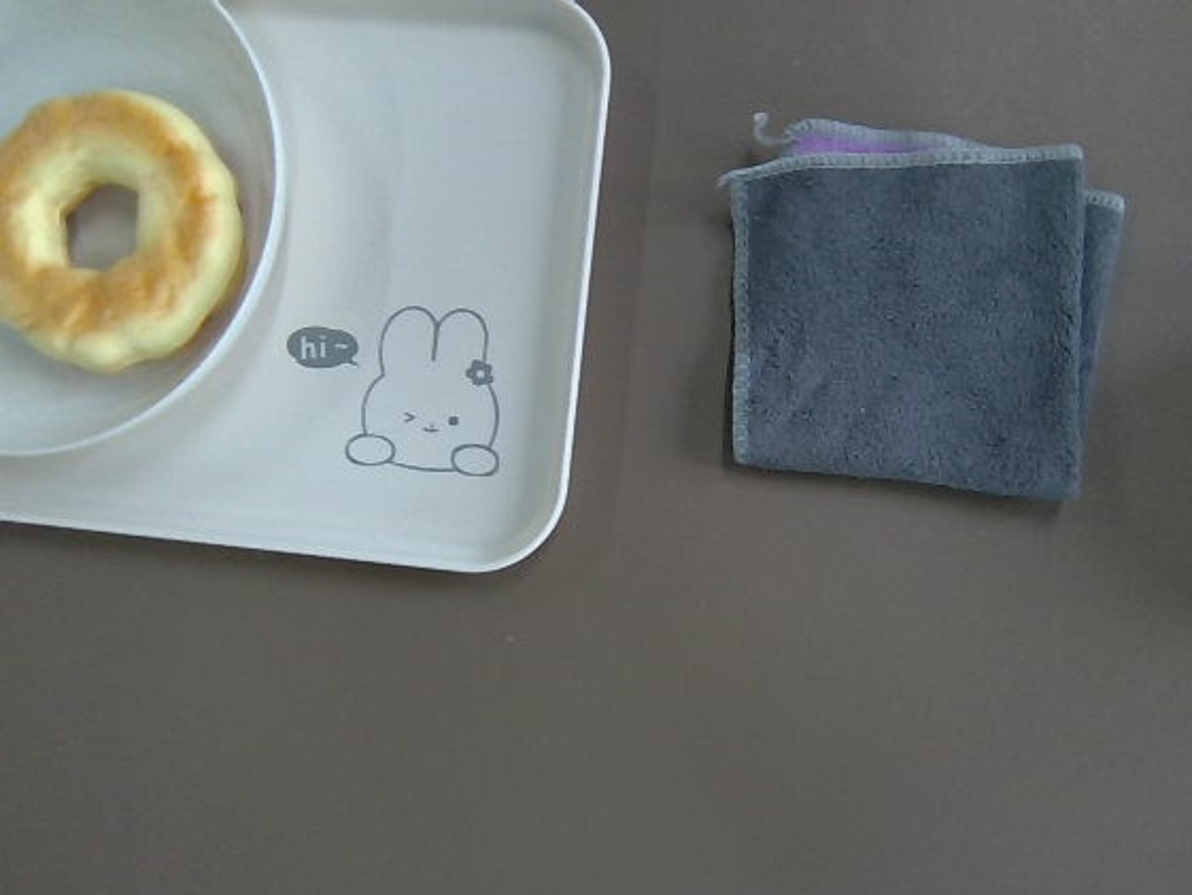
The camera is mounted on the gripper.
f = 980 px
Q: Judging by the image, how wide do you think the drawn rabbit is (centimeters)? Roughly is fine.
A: 5 centimetres.
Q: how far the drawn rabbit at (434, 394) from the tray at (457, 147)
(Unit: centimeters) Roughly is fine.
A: 10 centimetres.
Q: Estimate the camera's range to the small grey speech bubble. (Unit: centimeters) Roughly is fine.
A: 38 centimetres.
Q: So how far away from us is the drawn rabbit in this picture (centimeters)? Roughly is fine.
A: 37 centimetres.
